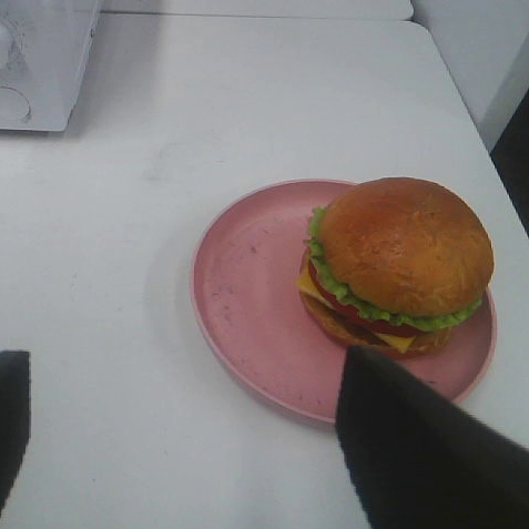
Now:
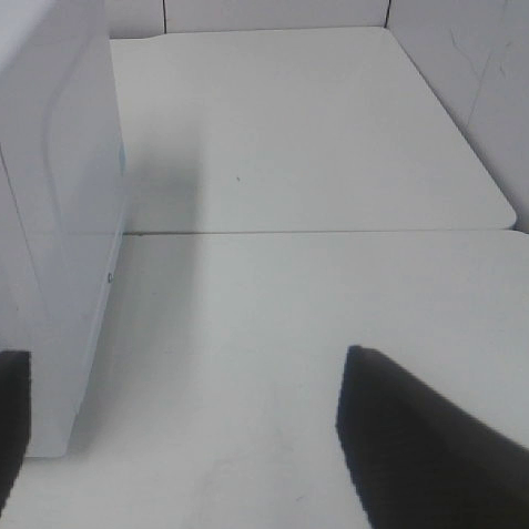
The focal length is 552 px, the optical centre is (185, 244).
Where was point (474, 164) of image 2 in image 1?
out of view
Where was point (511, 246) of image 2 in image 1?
[404, 32]
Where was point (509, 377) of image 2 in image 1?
[377, 106]
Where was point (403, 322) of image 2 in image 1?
[312, 75]
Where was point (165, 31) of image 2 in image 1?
out of view
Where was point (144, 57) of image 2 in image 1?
out of view
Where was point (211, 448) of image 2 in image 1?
[166, 138]
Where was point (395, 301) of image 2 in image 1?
[309, 62]
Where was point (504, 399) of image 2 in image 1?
[370, 118]
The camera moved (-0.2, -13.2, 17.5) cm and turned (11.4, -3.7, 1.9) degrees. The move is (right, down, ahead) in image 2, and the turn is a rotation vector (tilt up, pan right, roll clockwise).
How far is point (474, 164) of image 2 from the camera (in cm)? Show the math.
Match in image 1: out of view, so can't triangulate
Depth ~ 63.5 cm
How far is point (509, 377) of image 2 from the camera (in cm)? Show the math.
Match in image 1: (377, 106)
Lens distortion: small
Without the rotation = (377, 106) rotated by (-11.4, 3.7, -1.9) degrees = (409, 210)
Disparity in y = 210 - 377 = -167 px
Pixels from centre = 210 - 244 = -34 px
Depth = (focal length * move down - pixels from centre * move ahead) / disparity = (552 * (-13.2) - (-34) * 17.5) / (-167) = (-7286.4 - (-595)) / (-167) = -6691.4 / (-167) = 40.1 cm
